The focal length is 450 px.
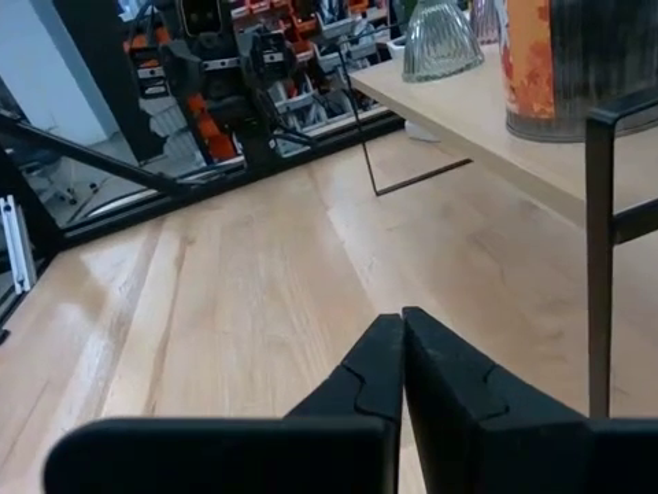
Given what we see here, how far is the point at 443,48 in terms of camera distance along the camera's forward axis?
0.346 metres

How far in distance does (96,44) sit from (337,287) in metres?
4.133

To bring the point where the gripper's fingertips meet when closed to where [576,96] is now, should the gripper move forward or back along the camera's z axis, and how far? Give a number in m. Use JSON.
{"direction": "forward", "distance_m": 0.064}

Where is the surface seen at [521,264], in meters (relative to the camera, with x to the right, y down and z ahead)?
(0.158, 0.014, 0.354)

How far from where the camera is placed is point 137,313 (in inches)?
19.18

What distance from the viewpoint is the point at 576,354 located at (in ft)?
0.864

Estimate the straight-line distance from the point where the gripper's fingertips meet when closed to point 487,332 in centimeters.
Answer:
22.0

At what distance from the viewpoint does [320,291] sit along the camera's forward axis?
1.359 feet

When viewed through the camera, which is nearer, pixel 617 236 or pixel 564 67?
pixel 617 236

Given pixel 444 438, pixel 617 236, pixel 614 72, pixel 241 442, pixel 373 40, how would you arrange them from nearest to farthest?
pixel 241 442
pixel 444 438
pixel 617 236
pixel 614 72
pixel 373 40

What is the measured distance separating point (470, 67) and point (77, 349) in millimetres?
456

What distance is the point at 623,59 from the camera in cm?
15.9

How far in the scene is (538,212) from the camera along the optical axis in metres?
0.411

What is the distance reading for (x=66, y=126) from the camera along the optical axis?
4659 millimetres

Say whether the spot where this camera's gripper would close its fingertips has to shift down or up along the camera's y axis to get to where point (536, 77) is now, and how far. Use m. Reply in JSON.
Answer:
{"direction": "up", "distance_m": 0.090}

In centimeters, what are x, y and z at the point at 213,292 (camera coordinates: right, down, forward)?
(-12.1, 4.9, 47.5)

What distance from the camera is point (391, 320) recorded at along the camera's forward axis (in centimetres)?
9.5

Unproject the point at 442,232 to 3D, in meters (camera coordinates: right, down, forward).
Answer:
(0.113, -0.014, 0.434)

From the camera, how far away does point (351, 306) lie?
1.246 feet

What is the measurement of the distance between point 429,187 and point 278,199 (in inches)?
8.92

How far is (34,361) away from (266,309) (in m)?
0.252

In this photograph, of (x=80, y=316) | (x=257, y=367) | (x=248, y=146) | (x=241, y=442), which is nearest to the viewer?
(x=241, y=442)

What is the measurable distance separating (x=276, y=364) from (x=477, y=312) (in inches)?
6.26

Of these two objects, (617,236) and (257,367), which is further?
(257,367)

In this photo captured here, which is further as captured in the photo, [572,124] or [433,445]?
[572,124]

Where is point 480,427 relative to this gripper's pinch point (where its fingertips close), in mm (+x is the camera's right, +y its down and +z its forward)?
(1, 3, -54)

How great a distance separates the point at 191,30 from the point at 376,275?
371 millimetres
